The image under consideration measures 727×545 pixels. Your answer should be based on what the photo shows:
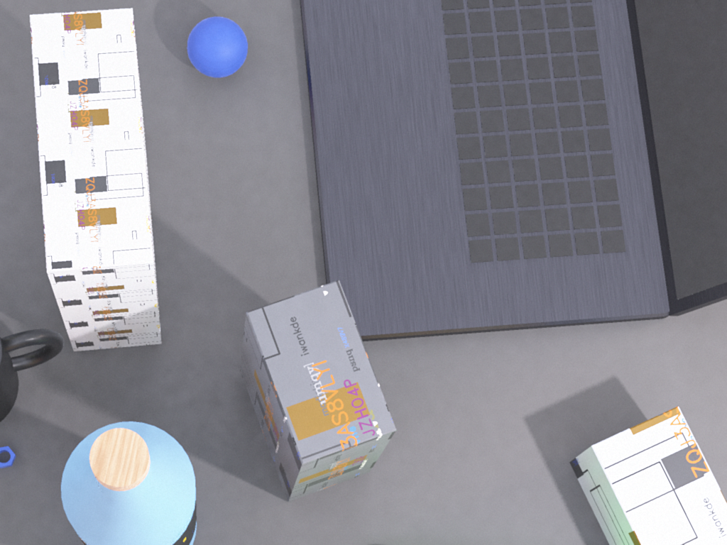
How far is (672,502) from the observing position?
1153 millimetres

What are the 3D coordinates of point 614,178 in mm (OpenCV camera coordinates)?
(179, -67, 1272)

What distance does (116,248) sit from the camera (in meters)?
1.014

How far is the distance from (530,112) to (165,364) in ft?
1.038

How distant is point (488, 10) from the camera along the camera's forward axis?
4.250 feet

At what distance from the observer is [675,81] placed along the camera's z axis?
1.257m

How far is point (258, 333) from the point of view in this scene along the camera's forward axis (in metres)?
1.052

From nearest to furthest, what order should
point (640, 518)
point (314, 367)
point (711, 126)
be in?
1. point (314, 367)
2. point (640, 518)
3. point (711, 126)

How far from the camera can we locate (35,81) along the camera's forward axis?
1.035 metres

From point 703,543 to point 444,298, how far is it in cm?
24.4

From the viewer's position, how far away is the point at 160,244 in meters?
1.243

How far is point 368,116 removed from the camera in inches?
49.89

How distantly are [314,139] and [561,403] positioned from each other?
9.99 inches

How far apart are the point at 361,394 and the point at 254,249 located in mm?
231

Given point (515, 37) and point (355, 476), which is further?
point (515, 37)

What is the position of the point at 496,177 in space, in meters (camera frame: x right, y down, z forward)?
(0.094, -0.067, 1.263)

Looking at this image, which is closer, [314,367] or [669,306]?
[314,367]
